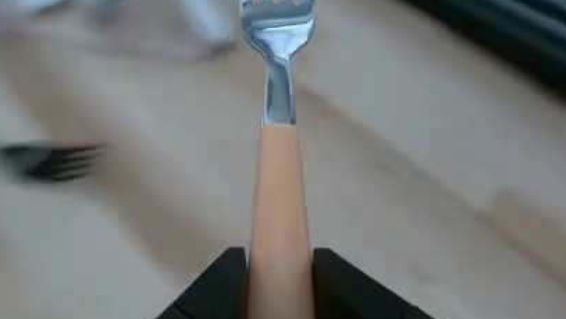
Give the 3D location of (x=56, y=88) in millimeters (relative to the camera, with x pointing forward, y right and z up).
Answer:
(262, -139, 44)

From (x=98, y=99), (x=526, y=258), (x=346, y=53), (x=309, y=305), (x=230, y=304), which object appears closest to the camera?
(x=230, y=304)

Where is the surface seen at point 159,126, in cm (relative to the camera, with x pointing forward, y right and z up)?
(25.7, -7.3, 1.9)

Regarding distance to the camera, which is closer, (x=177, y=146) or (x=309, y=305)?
(x=309, y=305)

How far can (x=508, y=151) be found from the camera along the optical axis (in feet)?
0.870

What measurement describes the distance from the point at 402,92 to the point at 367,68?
0.088ft

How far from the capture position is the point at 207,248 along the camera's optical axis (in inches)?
8.53

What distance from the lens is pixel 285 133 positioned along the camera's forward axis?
122 millimetres

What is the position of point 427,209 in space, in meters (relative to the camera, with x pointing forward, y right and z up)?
(0.241, 0.074, -0.026)

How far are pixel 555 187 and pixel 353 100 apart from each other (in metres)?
0.116

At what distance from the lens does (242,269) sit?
0.093m

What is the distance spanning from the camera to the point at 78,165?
0.234 metres

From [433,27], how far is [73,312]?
28.1 cm

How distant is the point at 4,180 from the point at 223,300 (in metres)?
0.205

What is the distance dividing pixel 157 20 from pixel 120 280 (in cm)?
17.8

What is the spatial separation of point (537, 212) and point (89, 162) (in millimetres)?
237

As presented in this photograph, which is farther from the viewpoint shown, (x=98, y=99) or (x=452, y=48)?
(x=452, y=48)

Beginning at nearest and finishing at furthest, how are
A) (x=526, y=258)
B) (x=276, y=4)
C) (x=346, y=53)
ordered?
(x=276, y=4)
(x=526, y=258)
(x=346, y=53)

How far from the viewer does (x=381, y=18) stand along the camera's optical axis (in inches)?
12.67

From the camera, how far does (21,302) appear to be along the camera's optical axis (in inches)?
7.53

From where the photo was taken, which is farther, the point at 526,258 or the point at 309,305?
the point at 526,258

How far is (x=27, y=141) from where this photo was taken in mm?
238

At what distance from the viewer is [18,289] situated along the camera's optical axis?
19.5 centimetres
